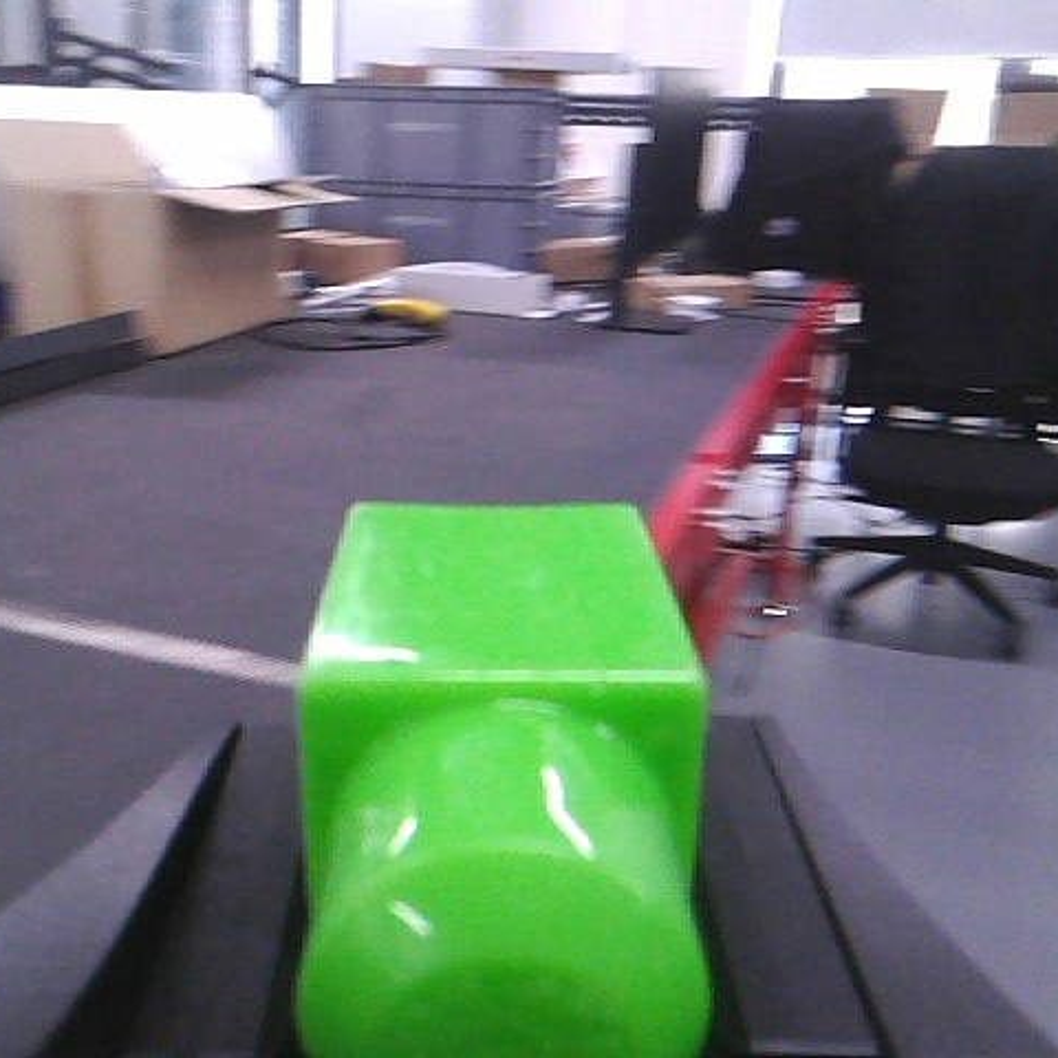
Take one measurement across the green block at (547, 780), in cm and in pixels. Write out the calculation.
Physical size ≈ 3.3 cm
Edge pixels: (300, 780), (702, 780)
Apparent size = 702 − 300 = 402 px
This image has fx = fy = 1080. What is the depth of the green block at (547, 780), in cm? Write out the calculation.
Depth = focal length × physical size / apparent size = 1080 × 3.3 / 402 = 8.9 cm
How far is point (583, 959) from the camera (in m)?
0.078
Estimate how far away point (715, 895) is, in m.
0.088
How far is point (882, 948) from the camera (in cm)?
7.7
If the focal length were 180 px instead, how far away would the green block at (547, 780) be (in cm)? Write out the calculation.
Depth = focal length × physical size / apparent size = 180 × 3.3 / 402 = 1.5 cm
